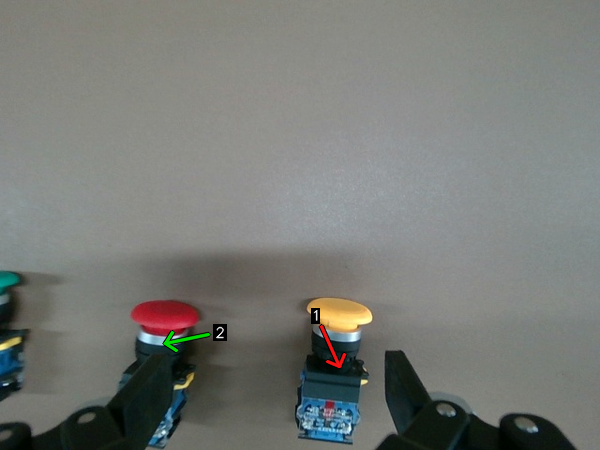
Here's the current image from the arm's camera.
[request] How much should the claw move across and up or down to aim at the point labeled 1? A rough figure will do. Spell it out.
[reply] thirty-three millimetres to the right; thirty millimetres down
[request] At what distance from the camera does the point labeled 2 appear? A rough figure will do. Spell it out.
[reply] two hundred fifteen millimetres
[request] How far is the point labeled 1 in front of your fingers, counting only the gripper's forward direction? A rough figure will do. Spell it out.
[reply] forty-nine millimetres
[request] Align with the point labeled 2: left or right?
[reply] left
